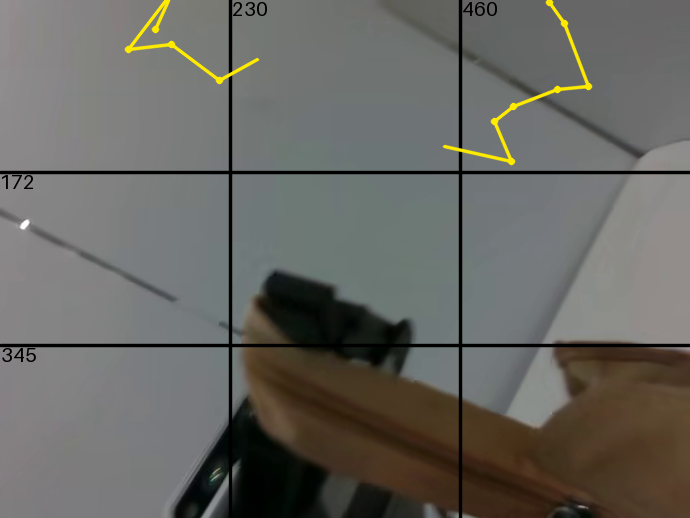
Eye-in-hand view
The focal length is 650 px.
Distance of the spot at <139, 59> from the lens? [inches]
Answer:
29.3 inches
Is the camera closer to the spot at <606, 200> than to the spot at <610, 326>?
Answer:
No
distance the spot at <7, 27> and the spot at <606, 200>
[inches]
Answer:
28.5 inches
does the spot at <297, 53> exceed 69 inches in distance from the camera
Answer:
No
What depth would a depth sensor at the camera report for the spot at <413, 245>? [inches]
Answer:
31.0 inches
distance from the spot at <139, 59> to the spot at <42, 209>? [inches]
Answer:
7.9 inches
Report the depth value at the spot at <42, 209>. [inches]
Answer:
29.3 inches
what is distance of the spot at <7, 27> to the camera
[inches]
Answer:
28.8 inches
